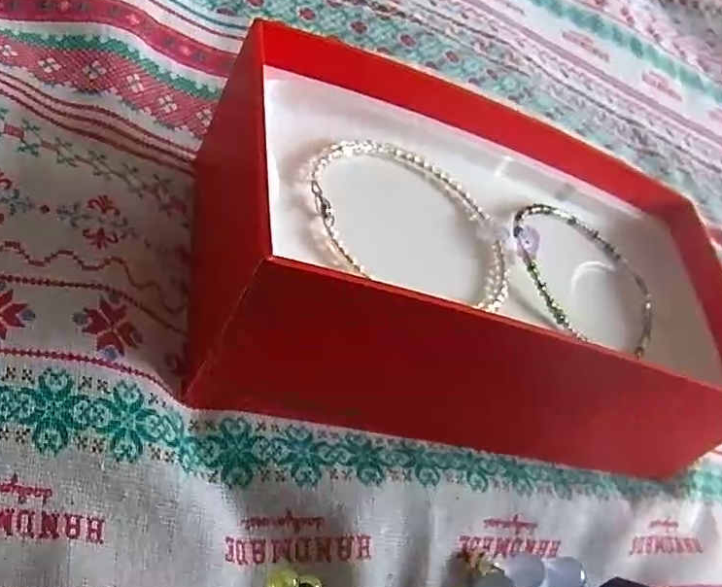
Operator: How far away does the red box @ x=442, y=378 sit from the point where this was shot?
Robot: approximately 0.175 meters
Operator: Please tell me the depth of the point at x=546, y=331 as seen from the camera.
Robot: approximately 0.164 meters
Operator: Estimate how far from the lens the point at x=251, y=352 is.
Robot: approximately 0.160 meters
